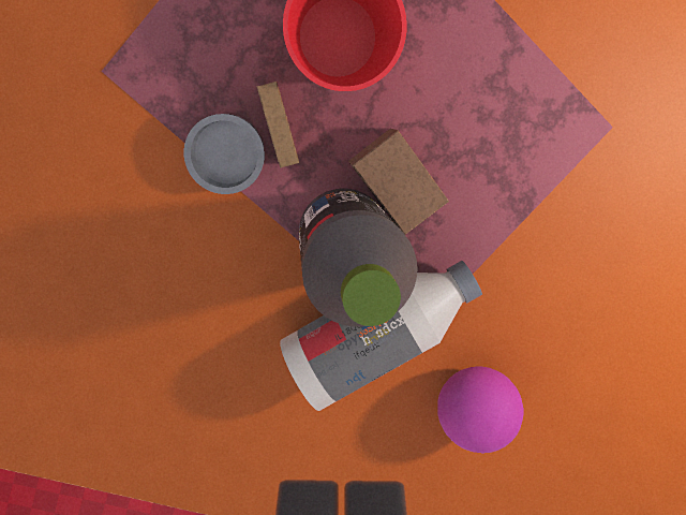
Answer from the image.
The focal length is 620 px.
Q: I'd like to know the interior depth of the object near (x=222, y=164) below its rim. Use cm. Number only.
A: 2.1
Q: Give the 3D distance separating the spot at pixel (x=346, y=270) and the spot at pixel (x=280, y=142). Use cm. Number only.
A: 13.3
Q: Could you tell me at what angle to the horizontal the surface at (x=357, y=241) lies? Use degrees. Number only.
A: 58
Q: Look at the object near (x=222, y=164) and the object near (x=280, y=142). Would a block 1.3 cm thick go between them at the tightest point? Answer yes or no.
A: No.
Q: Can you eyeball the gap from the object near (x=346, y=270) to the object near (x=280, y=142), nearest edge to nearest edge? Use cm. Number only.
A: 3.2
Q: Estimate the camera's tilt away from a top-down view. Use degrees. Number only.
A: 15
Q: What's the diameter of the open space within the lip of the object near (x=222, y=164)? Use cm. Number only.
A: 4.7
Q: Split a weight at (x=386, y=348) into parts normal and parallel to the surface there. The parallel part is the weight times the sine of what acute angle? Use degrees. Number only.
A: 5
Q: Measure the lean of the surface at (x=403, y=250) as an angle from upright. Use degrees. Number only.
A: 32
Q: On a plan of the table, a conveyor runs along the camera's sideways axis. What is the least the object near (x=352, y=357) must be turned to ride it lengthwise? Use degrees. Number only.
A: 30
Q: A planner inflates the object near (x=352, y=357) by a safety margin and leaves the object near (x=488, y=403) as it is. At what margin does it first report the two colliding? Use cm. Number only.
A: 3.6
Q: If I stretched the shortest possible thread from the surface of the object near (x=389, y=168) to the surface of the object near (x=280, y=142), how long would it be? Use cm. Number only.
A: 3.7
